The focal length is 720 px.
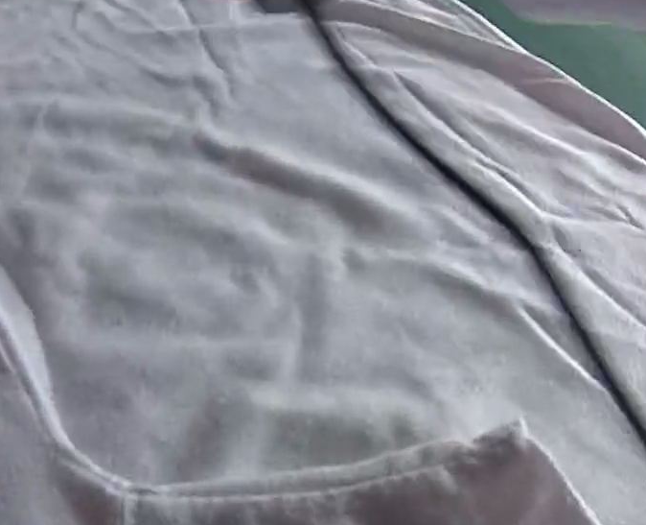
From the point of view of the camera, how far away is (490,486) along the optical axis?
0.540 ft

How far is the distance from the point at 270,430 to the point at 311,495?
2.3 cm

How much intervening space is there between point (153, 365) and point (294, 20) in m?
0.251

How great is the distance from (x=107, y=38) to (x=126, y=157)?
0.117m

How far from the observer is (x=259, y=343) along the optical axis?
0.208m

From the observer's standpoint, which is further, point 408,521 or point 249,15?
point 249,15

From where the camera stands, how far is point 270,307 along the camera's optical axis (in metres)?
0.220

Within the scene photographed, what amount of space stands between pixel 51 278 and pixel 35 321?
1.9 cm

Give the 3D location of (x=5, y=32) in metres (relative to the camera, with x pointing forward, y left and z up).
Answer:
(0.360, 0.175, 0.134)

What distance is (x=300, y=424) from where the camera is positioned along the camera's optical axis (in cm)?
18.2

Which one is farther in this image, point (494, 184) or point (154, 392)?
point (494, 184)

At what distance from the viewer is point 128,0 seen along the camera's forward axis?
0.396 meters

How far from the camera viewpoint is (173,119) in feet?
0.974

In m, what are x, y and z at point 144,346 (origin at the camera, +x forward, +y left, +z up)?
(0.202, 0.052, -0.023)

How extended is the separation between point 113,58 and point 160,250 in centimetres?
15.3

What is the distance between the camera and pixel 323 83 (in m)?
0.331

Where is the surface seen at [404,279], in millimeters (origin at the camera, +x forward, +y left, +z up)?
(236, -27, -5)

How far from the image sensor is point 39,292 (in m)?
0.216

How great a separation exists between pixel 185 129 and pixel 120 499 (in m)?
0.173

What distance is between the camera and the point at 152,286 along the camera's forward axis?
0.223 meters

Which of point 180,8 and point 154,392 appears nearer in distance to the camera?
point 154,392

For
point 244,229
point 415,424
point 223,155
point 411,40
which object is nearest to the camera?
point 415,424

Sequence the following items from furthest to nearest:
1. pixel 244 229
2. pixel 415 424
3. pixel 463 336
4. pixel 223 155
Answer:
pixel 223 155
pixel 244 229
pixel 463 336
pixel 415 424
